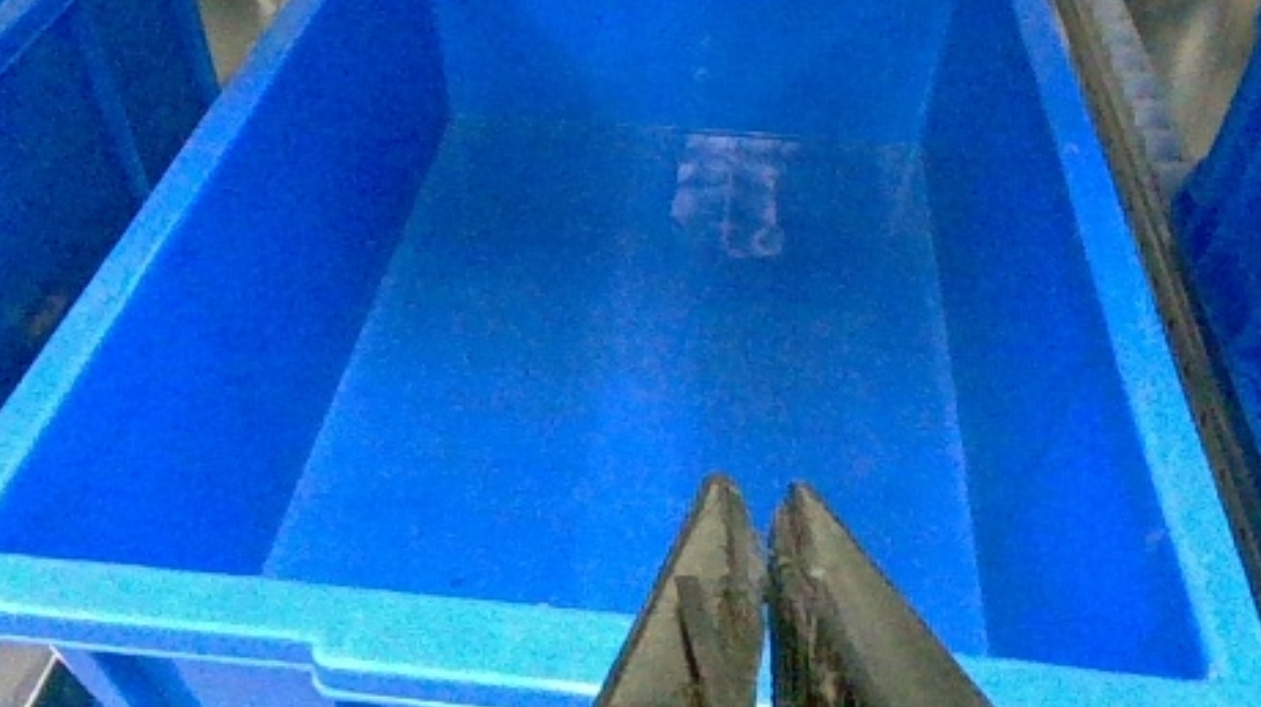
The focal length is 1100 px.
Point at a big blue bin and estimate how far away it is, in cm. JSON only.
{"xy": [607, 190], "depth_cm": 69.8}
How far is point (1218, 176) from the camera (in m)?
0.562
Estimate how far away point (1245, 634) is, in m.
0.279
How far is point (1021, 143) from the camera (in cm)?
50.9
